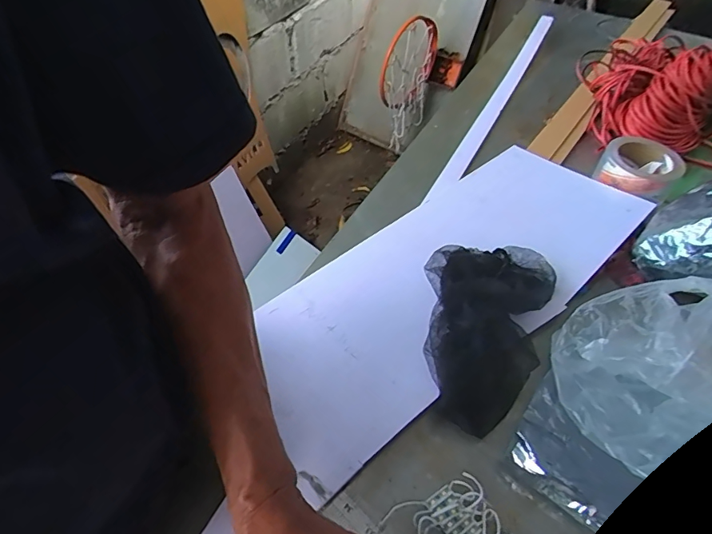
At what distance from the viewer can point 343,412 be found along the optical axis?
1.424 ft

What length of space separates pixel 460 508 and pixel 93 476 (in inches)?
11.04

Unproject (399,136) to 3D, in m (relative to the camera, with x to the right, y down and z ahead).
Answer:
(0.158, -0.471, 1.678)

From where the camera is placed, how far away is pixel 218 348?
0.320 metres

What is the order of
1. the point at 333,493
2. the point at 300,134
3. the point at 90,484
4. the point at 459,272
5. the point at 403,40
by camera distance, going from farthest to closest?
the point at 300,134 > the point at 403,40 > the point at 459,272 > the point at 333,493 > the point at 90,484

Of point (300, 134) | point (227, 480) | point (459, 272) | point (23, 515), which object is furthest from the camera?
point (300, 134)

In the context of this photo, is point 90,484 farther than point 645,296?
No

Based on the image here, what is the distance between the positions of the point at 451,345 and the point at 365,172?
1.526 m

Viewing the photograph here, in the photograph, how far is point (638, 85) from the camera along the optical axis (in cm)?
75.6

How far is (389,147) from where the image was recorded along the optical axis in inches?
74.42

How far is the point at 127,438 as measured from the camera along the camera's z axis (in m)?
0.263

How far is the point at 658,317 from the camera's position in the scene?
40.8 cm

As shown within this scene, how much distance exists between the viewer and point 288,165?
6.155 ft

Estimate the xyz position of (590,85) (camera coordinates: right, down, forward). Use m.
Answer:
(0.419, -0.325, 0.834)

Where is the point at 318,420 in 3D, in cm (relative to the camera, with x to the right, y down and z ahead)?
(-3.5, 14.1, 42.8)

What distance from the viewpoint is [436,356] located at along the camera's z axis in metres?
0.446

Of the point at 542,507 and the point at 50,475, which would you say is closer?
the point at 50,475

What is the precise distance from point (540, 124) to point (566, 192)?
0.152 m

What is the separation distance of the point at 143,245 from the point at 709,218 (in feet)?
1.823

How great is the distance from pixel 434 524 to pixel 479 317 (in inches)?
7.12

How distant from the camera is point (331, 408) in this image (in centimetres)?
43.6

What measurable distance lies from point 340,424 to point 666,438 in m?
0.273

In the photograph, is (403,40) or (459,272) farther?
(403,40)
